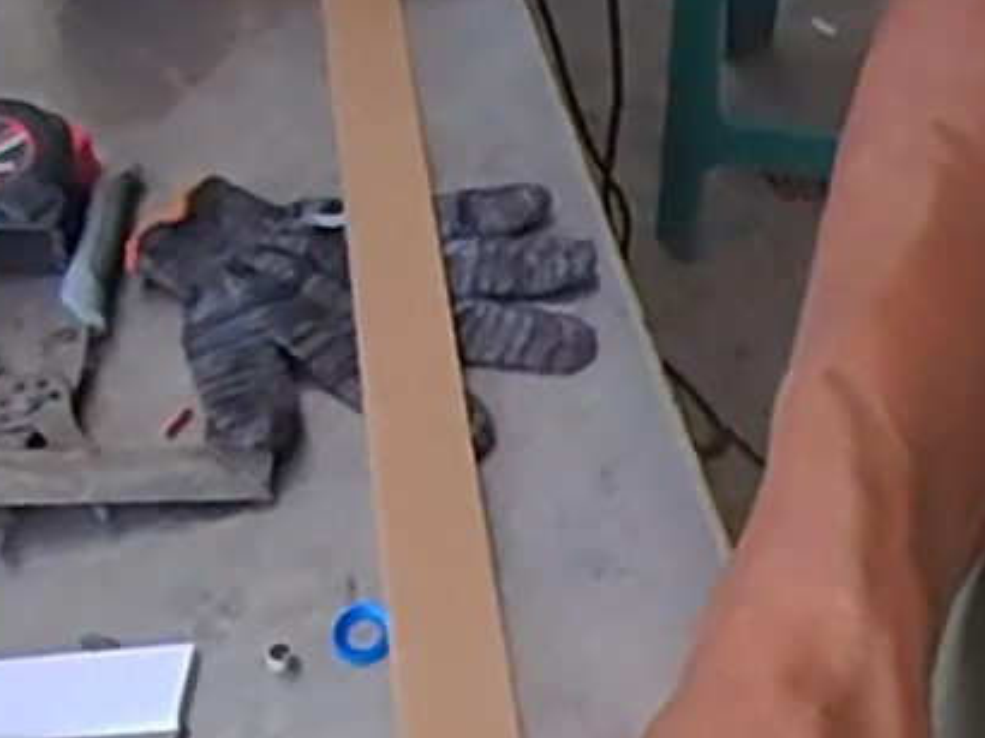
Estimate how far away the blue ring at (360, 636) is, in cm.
56.3
